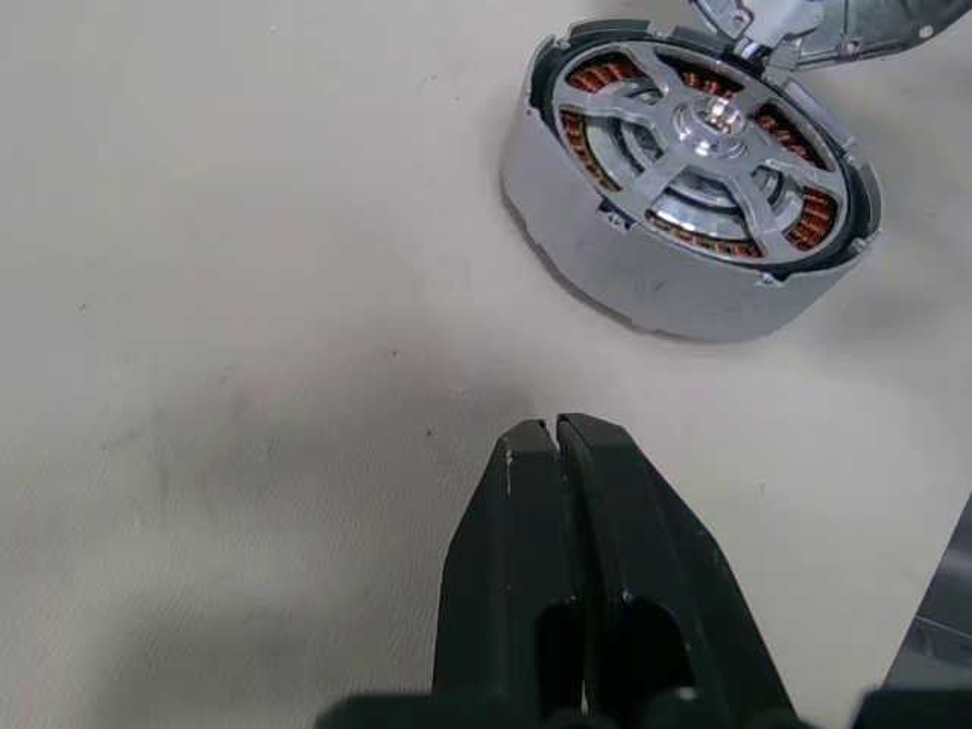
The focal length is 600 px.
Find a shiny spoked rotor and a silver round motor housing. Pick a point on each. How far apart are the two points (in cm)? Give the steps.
Shiny spoked rotor: at (700, 155), depth ≈ 13.9 cm
Silver round motor housing: at (687, 186), depth ≈ 13.6 cm
Gap across the image ≈ 0.9 cm
Depth gap = 13.9 - 13.6 = 0.3 cm
Distance = √(gap across the image² + depth gap²) = √(0.9² + 0.3²) = 0.9 cm
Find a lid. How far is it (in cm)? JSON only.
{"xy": [784, 34], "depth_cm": 16.3}
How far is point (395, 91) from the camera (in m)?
0.161
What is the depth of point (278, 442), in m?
0.110
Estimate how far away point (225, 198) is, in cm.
13.3
